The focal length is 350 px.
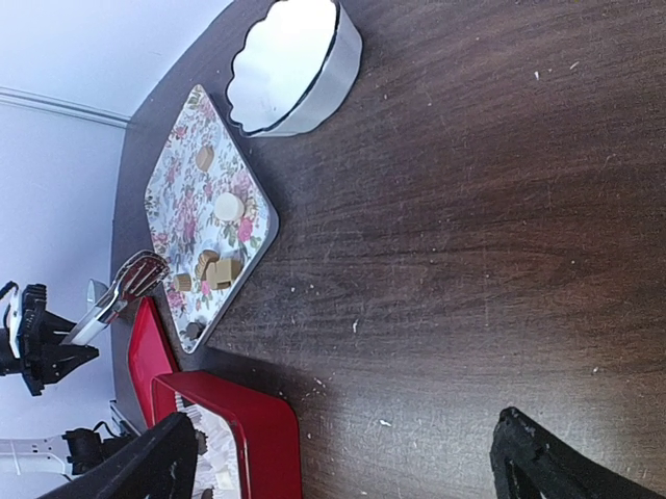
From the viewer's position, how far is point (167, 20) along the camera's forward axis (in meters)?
0.475

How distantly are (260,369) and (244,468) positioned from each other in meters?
0.096

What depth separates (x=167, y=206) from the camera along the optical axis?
466 mm

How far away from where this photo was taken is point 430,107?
0.209m

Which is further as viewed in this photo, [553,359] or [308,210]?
[308,210]

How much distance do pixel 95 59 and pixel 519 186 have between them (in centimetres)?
78.1

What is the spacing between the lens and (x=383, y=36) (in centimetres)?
23.9

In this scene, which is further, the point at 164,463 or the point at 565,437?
the point at 565,437

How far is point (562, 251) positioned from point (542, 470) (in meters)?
0.122

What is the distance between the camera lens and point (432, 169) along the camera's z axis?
8.12 inches

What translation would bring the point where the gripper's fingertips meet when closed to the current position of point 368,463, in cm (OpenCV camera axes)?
(2.0, 9.7, 12.3)

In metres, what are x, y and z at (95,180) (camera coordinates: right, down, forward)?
(-0.593, -0.164, 0.711)

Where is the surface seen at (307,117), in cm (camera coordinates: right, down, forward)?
(-2.3, -9.6, 24.9)

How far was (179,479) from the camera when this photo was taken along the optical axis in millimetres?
78

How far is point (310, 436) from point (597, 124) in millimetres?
288

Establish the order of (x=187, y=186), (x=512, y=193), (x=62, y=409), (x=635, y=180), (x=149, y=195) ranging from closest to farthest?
(x=635, y=180), (x=512, y=193), (x=187, y=186), (x=149, y=195), (x=62, y=409)

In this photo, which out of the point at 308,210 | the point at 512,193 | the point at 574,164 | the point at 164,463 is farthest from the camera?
the point at 308,210

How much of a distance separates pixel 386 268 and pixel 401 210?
0.125 feet

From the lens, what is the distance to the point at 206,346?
1.201 feet

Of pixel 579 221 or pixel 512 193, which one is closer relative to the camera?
pixel 579 221

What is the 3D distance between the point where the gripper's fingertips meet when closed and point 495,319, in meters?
0.117

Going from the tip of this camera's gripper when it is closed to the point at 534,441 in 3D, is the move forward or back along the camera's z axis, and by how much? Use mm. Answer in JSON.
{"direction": "back", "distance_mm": 23}

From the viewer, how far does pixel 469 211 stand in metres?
0.189

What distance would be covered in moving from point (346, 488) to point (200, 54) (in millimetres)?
598

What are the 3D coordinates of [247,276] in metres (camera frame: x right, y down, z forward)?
(-0.082, 0.026, 0.313)

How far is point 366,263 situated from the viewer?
23.3 cm

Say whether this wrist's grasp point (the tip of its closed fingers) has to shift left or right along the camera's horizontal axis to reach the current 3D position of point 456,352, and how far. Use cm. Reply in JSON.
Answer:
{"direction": "right", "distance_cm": 6.5}
